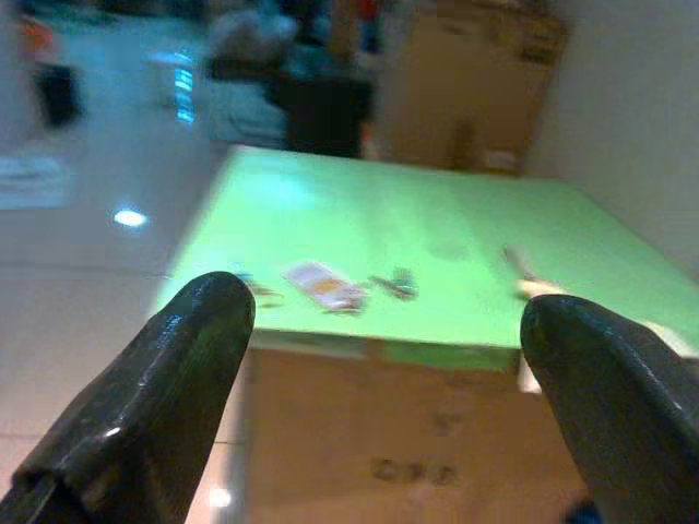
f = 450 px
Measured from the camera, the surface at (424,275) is 497mm away.
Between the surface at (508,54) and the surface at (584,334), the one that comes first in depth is the surface at (584,334).
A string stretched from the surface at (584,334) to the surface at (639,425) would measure 19mm.
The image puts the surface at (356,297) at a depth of 438mm.
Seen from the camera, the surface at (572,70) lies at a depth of 854mm.
